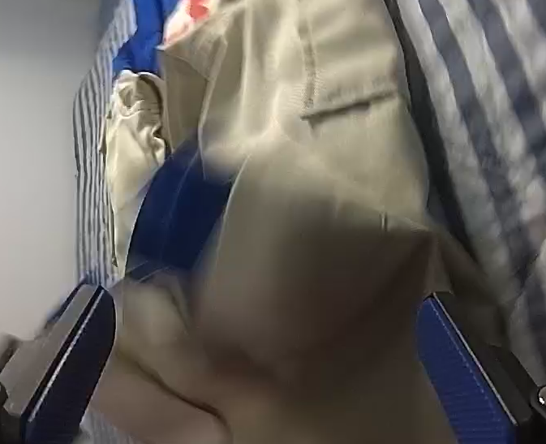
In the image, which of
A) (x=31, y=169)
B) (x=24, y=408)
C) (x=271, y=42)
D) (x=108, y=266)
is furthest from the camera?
(x=31, y=169)

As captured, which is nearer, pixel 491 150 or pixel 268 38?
pixel 491 150

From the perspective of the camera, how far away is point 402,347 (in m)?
0.166

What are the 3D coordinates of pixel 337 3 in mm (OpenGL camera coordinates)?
(29, 95, -203)

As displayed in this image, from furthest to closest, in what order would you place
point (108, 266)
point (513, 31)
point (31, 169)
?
point (31, 169) > point (108, 266) > point (513, 31)

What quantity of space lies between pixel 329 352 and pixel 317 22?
0.139m

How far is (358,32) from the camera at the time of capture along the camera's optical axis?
19.6cm

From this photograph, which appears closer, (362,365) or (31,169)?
(362,365)

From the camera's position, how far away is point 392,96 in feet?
0.603

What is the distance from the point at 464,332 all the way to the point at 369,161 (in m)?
0.094

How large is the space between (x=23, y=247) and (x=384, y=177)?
647mm

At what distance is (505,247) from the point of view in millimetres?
156

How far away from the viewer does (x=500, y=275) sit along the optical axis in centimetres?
15.8

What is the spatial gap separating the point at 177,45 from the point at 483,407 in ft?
0.890

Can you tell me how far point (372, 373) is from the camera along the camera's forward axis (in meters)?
0.170

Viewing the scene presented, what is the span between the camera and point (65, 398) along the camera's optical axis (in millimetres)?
83

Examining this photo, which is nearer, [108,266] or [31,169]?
[108,266]

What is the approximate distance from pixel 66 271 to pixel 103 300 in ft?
2.141

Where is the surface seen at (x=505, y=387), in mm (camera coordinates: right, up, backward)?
(41, -30, -78)

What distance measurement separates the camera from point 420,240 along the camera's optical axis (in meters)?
0.157

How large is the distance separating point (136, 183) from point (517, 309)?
0.889ft

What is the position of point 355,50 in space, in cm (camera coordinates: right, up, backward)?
(3.4, 6.9, -19.4)

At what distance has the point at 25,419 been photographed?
0.070 metres
